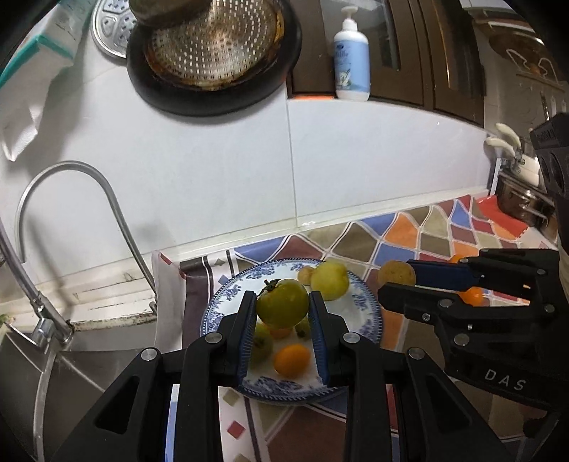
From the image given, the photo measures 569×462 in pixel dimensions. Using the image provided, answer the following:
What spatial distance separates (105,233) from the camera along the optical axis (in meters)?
0.270

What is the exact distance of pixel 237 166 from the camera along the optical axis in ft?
0.949

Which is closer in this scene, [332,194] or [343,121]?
[343,121]

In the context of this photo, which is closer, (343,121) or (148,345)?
(148,345)

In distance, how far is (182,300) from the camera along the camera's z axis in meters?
0.288

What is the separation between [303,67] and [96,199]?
0.401 metres

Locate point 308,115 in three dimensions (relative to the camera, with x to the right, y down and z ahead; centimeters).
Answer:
(3.9, -18.2, 27.6)

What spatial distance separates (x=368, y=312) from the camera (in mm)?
242

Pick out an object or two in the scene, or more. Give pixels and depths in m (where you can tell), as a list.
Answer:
- yellow-green apple (328, 280): 0.258 m
- small orange mandarin (292, 360): 0.186 m
- multicoloured diamond-patterned cloth (408, 231): 0.386 m
- brownish round pear (395, 272): 0.123 m
- white pump bottle (351, 60): 0.246 m
- dark stalk (271, 285)

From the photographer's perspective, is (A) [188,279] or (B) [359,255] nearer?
(A) [188,279]

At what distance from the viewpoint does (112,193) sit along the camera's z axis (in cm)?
17.0

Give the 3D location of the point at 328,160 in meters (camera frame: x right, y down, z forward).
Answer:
(0.072, -0.127, 0.322)

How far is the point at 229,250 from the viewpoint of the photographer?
0.323 meters

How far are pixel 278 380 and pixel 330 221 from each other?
0.262 m

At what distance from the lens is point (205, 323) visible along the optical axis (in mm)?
248

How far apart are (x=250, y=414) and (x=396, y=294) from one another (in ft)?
0.571

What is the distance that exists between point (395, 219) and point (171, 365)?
16.21 inches

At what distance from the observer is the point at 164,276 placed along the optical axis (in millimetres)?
255
